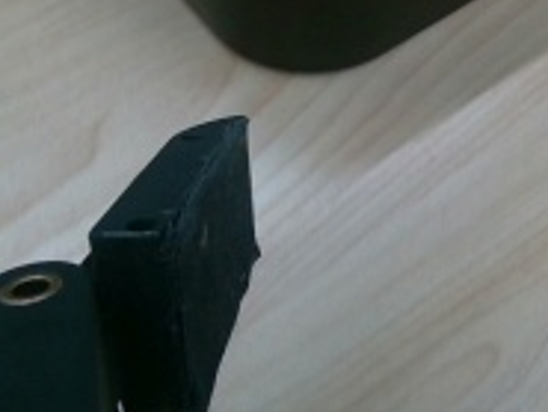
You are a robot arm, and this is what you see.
What distance is the point at <359, 220> from the camera at (cm)? Roughly is fine. Just the number.
Answer:
19
I want to know how far the point at <196, 155> is from the camera. [cm] Roughly is fine. Just the number.
Answer:
10
delta depth the point at <312, 66> vs the point at <72, 354> (cm)? Roughly is fine. Just the number.
Answer:
14
Checking: how far is the point at <19, 244> from my camera right now (cm)? Roughly is fine. Just the number.
Answer:
20
How much more distant from the viewpoint is the point at <537, 211> than the point at <22, 363> (cm)? Roughly is fine. Just the number.
Answer:
12
